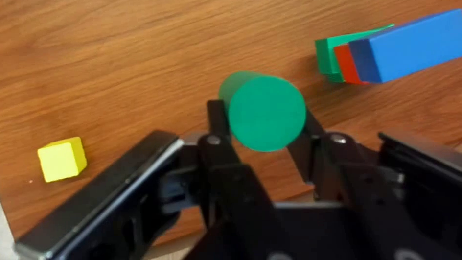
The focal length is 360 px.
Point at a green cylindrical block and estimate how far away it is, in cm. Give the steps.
Position in the image: (265, 106)
Edges: (229, 121), (301, 94)
Size in pixels = √((301 − 229)² + (121 − 94)²) = 77 px
Physical size ≈ 3.1 cm
Depth = focal length × physical size / size in pixels = 360 × 3.1 / 77 = 14.5 cm
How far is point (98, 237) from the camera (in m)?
0.083
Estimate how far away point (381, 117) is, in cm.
33.4
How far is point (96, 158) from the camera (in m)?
0.336
